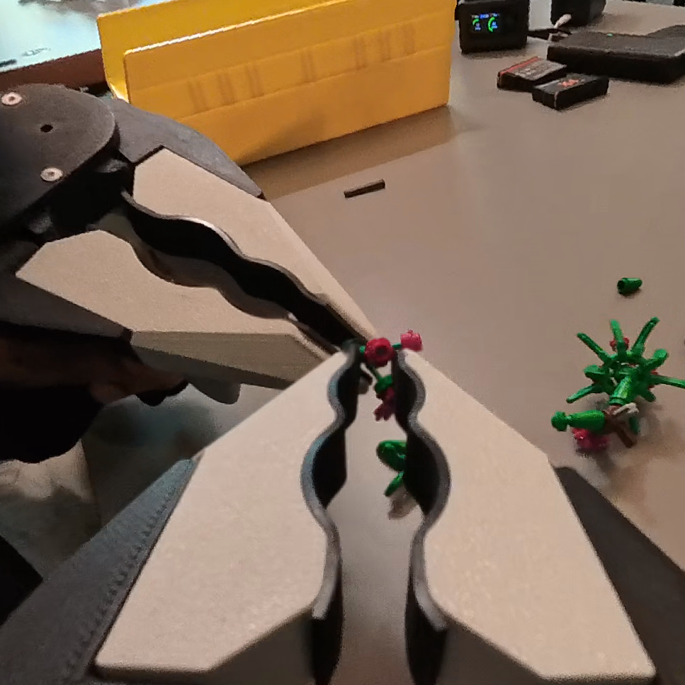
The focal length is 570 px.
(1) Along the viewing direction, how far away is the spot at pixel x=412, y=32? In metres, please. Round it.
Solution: Approx. 0.51m
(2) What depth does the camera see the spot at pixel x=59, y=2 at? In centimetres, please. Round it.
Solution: Approx. 118cm
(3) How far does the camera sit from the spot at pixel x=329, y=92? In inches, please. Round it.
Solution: Approx. 20in
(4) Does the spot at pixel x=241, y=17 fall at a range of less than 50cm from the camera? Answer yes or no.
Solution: No
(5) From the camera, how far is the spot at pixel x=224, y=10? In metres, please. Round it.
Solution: Approx. 0.64m
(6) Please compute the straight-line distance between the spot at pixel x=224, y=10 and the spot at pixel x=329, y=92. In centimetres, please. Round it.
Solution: Approx. 21cm
